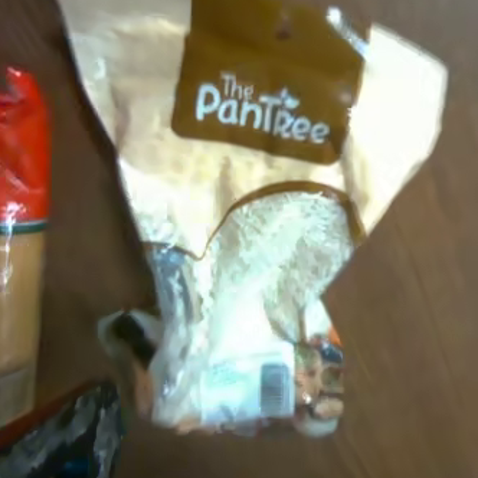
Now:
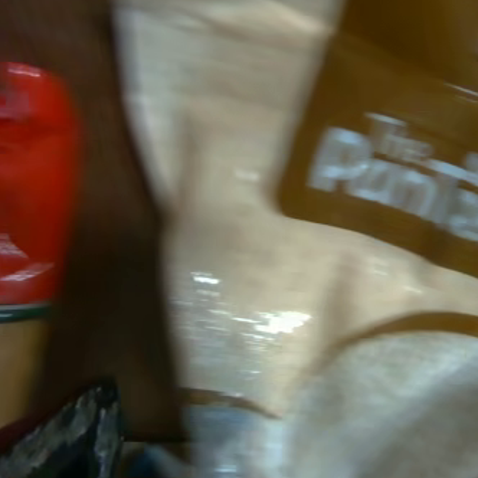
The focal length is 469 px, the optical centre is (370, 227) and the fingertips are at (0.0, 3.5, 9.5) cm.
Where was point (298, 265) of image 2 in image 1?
[197, 167]
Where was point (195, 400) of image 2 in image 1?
[153, 250]
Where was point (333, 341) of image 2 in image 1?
[225, 209]
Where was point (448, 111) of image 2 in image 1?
[260, 67]
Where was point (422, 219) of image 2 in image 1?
[259, 130]
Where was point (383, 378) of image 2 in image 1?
[257, 224]
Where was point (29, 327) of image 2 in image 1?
[38, 237]
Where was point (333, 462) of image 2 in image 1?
[239, 282]
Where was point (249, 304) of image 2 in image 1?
[173, 194]
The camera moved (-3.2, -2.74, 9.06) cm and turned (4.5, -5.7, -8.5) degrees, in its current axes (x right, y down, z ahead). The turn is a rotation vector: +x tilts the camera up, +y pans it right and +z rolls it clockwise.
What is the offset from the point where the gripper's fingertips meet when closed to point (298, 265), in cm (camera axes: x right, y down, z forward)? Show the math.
In image 1: (197, 167)
Lens distortion: small
Without the rotation = (197, 167) rotated by (-4.5, 5.7, 8.5) degrees = (257, 185)
Shift in y = 185 − 265 = -80 px
Pixels from centre = 185 − 227 = -42 px
Depth = (focal length × move down − pixels from centre × move ahead) / shift = (469 × (-2.74) − (-42) × 9.06) / (-80) = (-1285.06 − (-380.52)) / (-80) = -904.54 / (-80) = 11.3 cm
Right of the camera = (x − centre x) × depth / focal length = (298 − 370) × 11.3 / 469 = -1.7 cm
Down from the camera = (y − centre y) × depth / focal length = (265 − 227) × 11.3 / 469 = 0.9 cm
Offset = (right, down, depth) − fingertips = (-1.7, 0.9, 11.3) − (0.0, 3.5, 9.5) = (-1.7, -2.6, 1.8) cm
If I closed now, would that point be between the fingertips? no
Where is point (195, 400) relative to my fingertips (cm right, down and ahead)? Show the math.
In image 1: (153, 250)
Lens distortion: small
Without the rotation = (153, 250) rotated by (-4.5, 5.7, 8.5) degrees = (203, 257)
Shift in y = 257 − 400 = -143 px
Pixels from centre = 257 − 227 = 30 px
Depth = (focal length × move down − pixels from centre × move ahead) / shift = (469 × (-2.74) − 30 × 9.06) / (-143) = (-1285.06 − 271.8) / (-143) = -1556.86 / (-143) = 10.9 cm
Right of the camera = (x − centre x) × depth / focal length = (195 − 370) × 10.9 / 469 = -4.1 cm
Down from the camera = (y − centre y) × depth / focal length = (400 − 227) × 10.9 / 469 = 4.0 cm
Offset = (right, down, depth) − fingertips = (-4.1, 4.0, 10.9) − (0.0, 3.5, 9.5) = (-4.1, 0.5, 1.4) cm
If I closed now, would that point be between the fingertips? maybe
